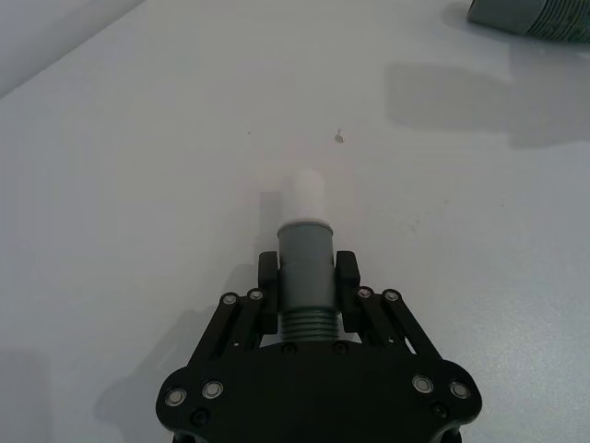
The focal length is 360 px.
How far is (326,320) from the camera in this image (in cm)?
14.8

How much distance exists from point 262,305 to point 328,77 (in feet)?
0.49

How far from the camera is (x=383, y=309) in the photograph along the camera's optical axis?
5.79 inches

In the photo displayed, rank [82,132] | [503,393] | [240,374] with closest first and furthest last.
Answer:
1. [240,374]
2. [503,393]
3. [82,132]

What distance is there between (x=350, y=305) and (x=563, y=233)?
14.2cm

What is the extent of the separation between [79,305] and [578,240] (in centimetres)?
26.1

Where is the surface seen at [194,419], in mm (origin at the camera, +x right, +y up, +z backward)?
(-28, -54, -100)

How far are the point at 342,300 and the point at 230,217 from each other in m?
0.07

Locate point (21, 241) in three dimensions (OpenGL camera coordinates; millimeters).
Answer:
(-134, -9, -176)

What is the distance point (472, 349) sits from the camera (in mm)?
163

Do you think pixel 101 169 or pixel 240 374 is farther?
pixel 101 169

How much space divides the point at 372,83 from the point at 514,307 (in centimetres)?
15.1

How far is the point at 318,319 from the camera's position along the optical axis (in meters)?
0.15

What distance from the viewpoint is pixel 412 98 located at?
0.752ft

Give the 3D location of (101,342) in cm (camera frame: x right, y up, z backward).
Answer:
(-8.3, -5.2, -15.6)

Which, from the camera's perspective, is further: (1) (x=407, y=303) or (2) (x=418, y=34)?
(2) (x=418, y=34)

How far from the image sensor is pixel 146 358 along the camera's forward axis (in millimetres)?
155

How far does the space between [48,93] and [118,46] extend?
53 millimetres

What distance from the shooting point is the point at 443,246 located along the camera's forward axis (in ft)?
0.60

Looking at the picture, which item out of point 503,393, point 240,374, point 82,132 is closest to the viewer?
point 240,374

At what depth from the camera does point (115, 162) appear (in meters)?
0.20

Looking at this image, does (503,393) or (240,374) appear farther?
(503,393)

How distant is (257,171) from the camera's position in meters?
0.20
